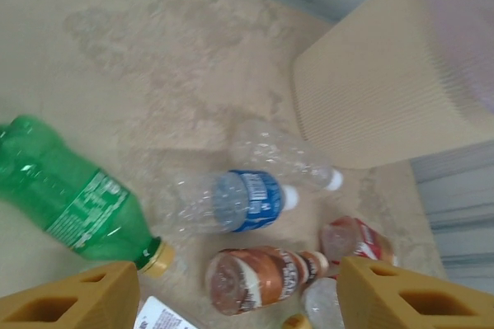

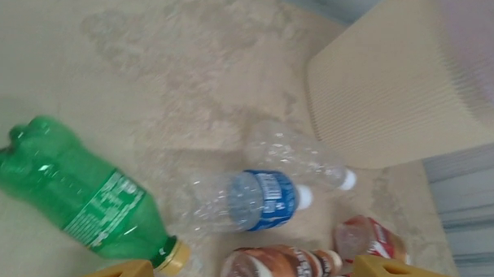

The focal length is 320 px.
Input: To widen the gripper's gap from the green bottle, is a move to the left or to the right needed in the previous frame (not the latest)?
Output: right
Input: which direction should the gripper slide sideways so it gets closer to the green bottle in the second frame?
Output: left
